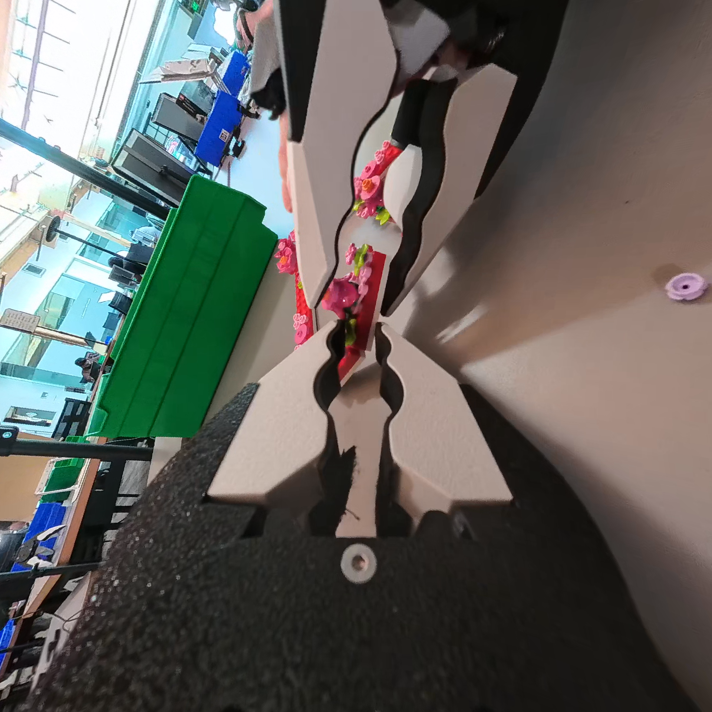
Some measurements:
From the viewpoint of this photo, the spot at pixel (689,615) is 2.8in away.
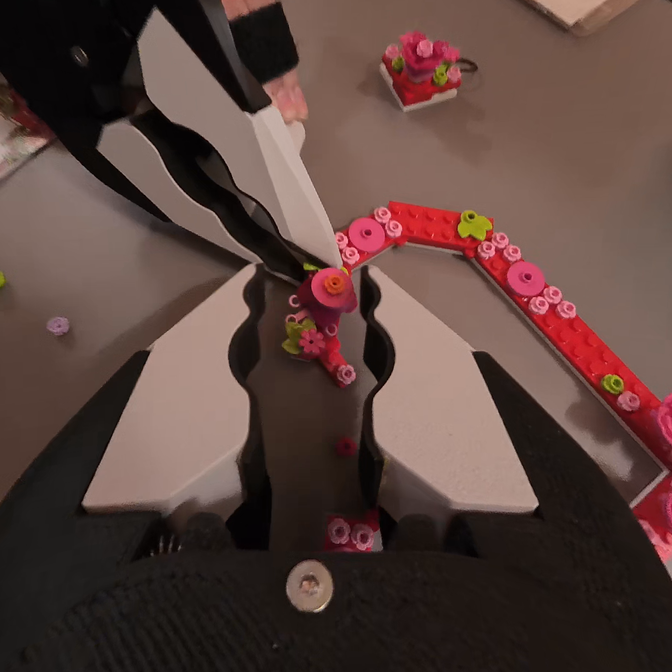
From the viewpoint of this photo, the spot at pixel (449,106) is 8.5in away.
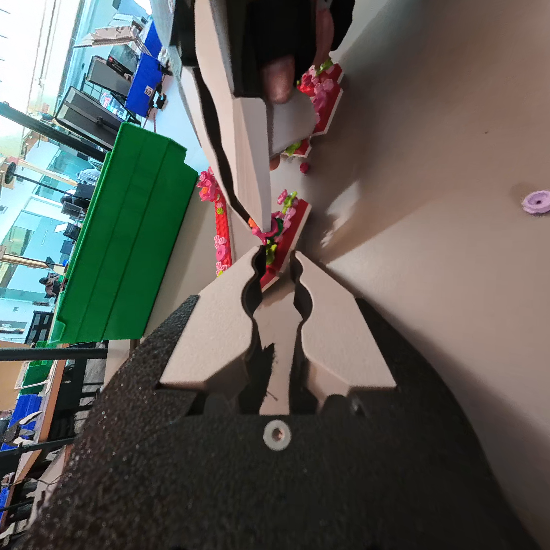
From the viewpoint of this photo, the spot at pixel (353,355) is 2.8in away.
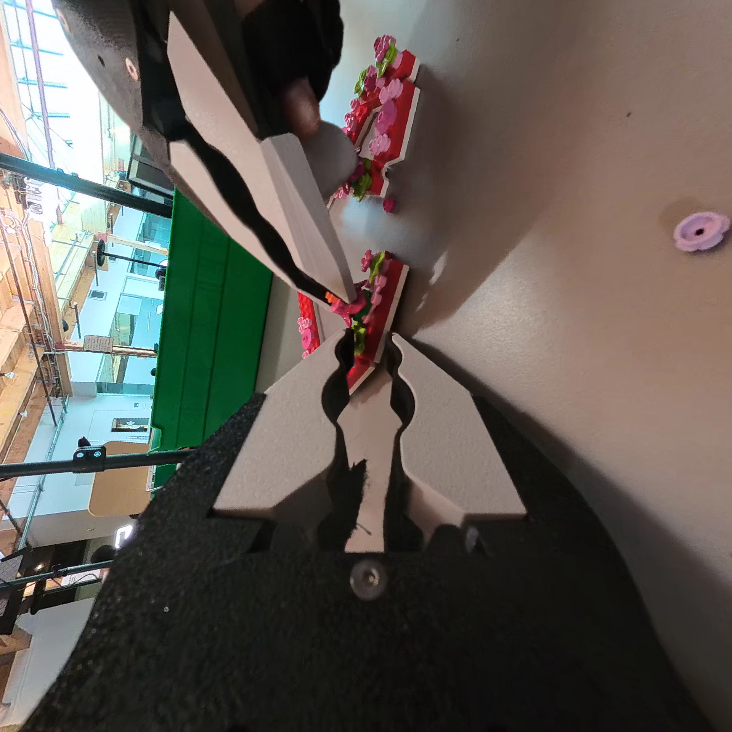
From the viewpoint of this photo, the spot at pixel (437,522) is 2.7in away.
